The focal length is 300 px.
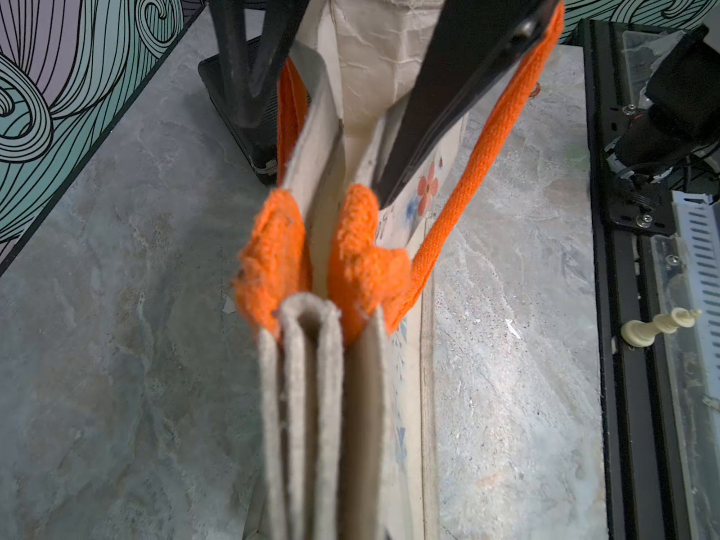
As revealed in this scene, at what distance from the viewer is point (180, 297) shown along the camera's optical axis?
0.35m

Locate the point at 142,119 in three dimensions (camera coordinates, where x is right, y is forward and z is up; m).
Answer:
(-0.358, 0.465, 0.232)

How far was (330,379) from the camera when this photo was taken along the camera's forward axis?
0.06 m

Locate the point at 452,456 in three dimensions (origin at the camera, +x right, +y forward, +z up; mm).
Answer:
(85, 293, -165)

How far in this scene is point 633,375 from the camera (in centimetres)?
33.0

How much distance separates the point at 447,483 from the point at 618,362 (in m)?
0.21

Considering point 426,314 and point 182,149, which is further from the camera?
point 182,149

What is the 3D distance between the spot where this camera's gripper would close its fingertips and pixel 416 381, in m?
0.23

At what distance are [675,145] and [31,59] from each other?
793 mm

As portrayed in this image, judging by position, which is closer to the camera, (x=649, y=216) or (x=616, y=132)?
(x=649, y=216)

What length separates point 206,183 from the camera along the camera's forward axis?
416mm

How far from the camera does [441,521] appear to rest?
0.891 feet

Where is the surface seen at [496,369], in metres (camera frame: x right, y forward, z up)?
(0.139, 0.327, -0.097)

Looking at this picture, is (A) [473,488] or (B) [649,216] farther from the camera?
(B) [649,216]

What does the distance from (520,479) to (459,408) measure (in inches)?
2.84

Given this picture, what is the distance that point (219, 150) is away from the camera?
442mm

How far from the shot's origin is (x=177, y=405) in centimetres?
29.7

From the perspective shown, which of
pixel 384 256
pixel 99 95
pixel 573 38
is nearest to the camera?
pixel 384 256

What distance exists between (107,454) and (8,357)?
0.576ft

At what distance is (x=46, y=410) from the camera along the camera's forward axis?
288 mm

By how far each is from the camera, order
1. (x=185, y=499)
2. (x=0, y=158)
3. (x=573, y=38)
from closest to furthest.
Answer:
(x=185, y=499), (x=0, y=158), (x=573, y=38)

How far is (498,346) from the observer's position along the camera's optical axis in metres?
0.34

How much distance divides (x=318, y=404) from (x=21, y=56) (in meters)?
0.60

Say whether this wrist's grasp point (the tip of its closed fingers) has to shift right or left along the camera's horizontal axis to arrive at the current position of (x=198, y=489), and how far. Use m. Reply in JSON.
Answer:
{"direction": "left", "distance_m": 0.143}

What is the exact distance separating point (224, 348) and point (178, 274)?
11.3 cm

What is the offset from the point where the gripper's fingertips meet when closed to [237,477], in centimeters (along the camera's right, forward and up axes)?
(-10.7, 18.1, -13.4)

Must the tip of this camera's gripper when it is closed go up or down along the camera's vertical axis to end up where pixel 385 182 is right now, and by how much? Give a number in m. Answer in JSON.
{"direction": "up", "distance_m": 0.078}
